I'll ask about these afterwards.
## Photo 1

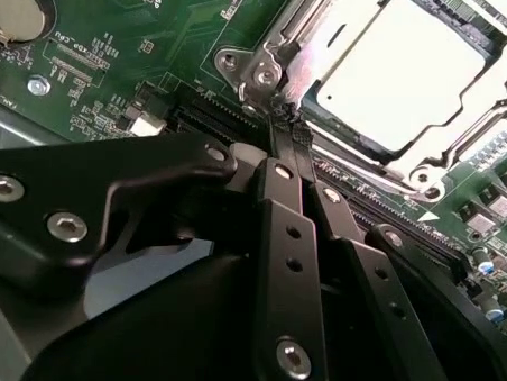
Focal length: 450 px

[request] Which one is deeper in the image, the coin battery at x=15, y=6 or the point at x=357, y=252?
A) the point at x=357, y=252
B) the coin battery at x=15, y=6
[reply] B
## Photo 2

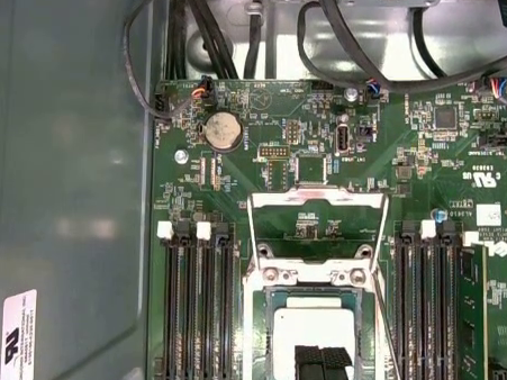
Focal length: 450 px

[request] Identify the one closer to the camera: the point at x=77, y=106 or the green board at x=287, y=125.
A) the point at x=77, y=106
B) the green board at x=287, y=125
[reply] A
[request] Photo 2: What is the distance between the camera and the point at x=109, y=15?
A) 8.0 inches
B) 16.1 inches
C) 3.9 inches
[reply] A
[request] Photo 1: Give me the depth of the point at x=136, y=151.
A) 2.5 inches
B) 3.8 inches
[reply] B
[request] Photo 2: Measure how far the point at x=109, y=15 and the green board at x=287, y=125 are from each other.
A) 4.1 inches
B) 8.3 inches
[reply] A
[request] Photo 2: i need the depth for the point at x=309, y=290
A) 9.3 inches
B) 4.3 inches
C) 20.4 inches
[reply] A
